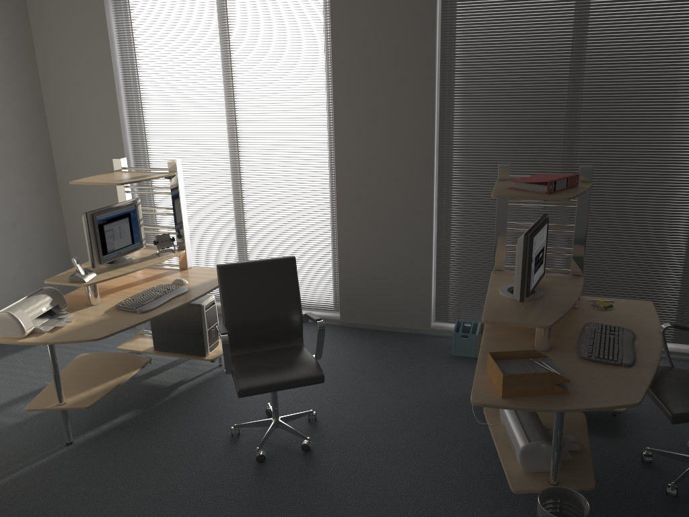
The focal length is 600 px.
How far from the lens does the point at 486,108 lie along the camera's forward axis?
445 cm

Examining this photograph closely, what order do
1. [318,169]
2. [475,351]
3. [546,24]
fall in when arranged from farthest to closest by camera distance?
[318,169], [475,351], [546,24]

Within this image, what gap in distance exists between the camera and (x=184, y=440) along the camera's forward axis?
3.67 meters

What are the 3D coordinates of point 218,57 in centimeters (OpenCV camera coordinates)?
(-107, -171, 507)

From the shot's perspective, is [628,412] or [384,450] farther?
[628,412]

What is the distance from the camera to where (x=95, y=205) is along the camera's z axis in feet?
18.6

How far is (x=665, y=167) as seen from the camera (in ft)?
13.8

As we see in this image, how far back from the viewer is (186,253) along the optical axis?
14.8ft

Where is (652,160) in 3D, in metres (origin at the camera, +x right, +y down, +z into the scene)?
(2.18, -0.69, 4.23)

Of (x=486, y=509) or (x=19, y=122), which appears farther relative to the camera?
(x=19, y=122)

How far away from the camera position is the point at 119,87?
5.28m

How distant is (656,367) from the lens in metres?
2.88

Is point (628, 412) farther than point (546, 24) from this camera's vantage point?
No

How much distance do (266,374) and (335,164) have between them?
6.96ft

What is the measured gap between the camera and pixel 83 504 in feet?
10.3

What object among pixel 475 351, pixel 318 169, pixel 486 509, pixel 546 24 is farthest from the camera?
pixel 318 169

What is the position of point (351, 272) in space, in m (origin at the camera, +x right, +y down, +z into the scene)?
(0.06, 0.12, 5.09)

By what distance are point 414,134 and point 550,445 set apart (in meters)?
2.59

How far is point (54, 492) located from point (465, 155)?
139 inches

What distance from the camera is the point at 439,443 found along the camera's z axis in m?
3.56

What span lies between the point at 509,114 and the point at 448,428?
231 cm

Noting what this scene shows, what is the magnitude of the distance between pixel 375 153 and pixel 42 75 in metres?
3.18

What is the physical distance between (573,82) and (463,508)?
9.73 feet
